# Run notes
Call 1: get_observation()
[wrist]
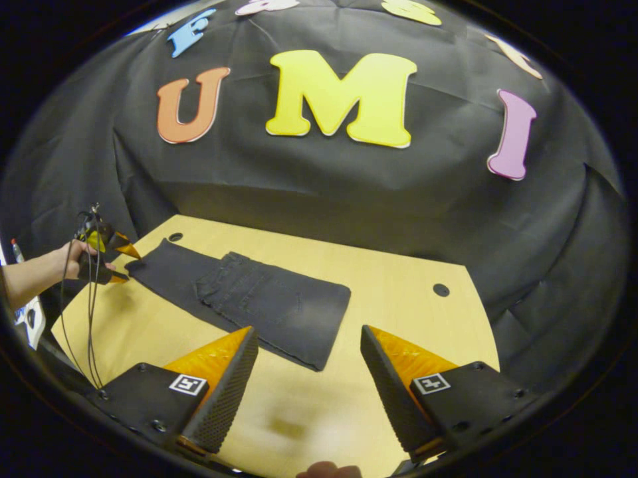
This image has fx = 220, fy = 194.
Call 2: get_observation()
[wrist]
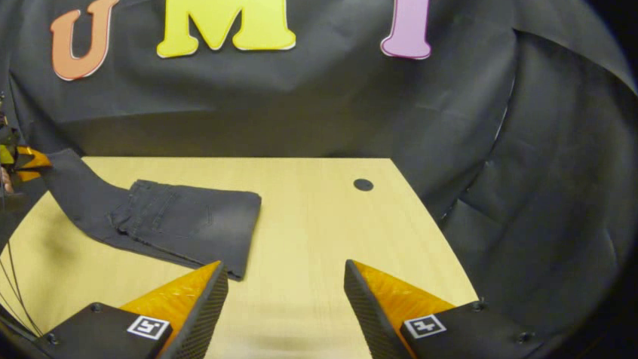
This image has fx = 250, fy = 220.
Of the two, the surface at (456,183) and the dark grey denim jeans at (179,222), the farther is the surface at (456,183).
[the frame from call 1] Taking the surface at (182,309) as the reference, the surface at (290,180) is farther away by 6.5 in.
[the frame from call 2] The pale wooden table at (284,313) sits 12.9 in from the camera.
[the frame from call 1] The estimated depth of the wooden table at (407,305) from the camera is 18.5 in.
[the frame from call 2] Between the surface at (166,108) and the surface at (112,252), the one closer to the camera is the surface at (112,252).
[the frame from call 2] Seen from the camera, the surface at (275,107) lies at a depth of 23.6 in.
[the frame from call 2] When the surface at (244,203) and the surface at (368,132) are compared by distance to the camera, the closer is the surface at (244,203).
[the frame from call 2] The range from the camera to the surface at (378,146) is 30.2 in.
